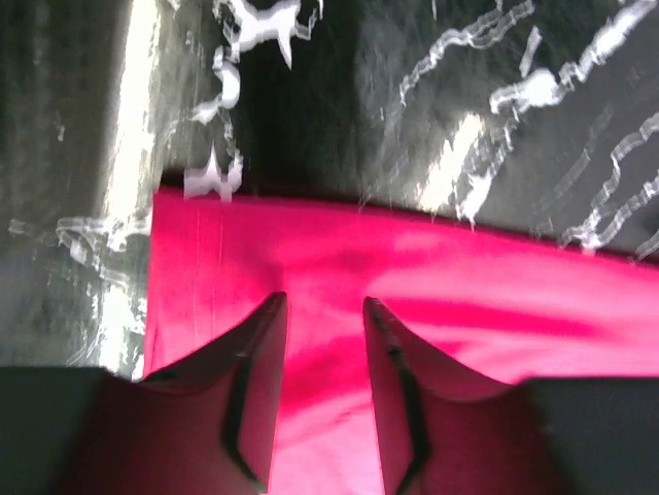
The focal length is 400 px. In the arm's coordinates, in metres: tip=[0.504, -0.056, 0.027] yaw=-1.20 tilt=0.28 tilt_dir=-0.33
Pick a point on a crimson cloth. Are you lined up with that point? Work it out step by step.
Crimson cloth: at (518, 308)
Spot straight below the gripper: (322, 289)
Offset right in the image ≈ 0.084 m
Offset up in the image ≈ -0.018 m
Image right, in the arm's axes = (cos(yaw), sin(yaw)) = (cos(-1.20), sin(-1.20)) = (0.362, -0.932)
Image up, in the arm's axes = (-sin(yaw), cos(yaw)) = (0.932, 0.362)
Move = offset right × image right + offset up × image up = 0.084 × (0.362, -0.932) + (-0.018) × (0.932, 0.362) = (0.014, -0.085) m
Goal = tip + move = (0.504, -0.056) + (0.014, -0.085) = (0.518, -0.141) m
Length of the move = √(0.014² + (-0.085)²) = 0.086 m
Lined up (within 0.02 m)? 0.086 ≥ 0.02, so no
